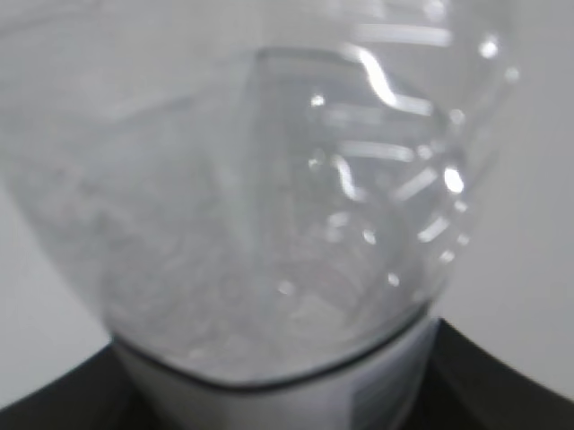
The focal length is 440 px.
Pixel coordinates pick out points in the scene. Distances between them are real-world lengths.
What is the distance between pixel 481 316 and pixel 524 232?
0.065 meters

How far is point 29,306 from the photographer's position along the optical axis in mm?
288

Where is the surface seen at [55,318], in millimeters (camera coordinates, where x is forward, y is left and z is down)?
(318, 167, 86)

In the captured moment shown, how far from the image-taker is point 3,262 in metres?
0.268

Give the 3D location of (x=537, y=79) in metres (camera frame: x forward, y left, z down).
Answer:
(0.348, -0.195, -0.094)

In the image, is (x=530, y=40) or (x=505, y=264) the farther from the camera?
(x=530, y=40)

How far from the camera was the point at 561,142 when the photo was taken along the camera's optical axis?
1.008 feet

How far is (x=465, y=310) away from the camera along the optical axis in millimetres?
253

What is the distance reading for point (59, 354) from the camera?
31.6cm

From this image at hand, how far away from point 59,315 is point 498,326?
29.4 centimetres

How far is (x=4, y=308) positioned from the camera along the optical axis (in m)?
0.264

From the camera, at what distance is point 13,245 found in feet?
0.921

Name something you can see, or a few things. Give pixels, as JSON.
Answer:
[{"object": "bottle", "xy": [268, 180]}]

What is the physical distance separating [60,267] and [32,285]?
0.028 m

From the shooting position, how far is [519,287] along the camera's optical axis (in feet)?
0.849

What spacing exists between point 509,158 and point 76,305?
0.341 meters
